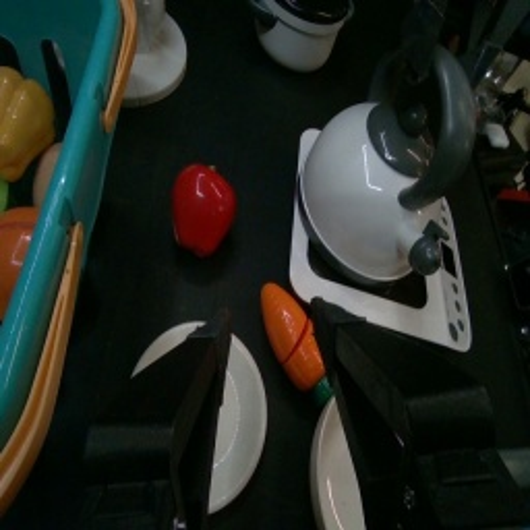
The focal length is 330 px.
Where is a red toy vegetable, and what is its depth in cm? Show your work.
Pixel: (203, 210)
Edges: (172, 210), (234, 210)
Apparent span = 234 - 172 = 62 px
Physical span: about 4.9 cm
Depth = focal length * physical span / apparent span = 330 * 4.9 / 62 = 26.1 cm
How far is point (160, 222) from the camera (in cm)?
28.1
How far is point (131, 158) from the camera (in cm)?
29.9
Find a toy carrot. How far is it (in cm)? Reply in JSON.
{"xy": [295, 338], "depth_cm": 23.9}
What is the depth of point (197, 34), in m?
0.387
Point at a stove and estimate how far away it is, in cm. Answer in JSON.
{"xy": [394, 301], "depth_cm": 27.8}
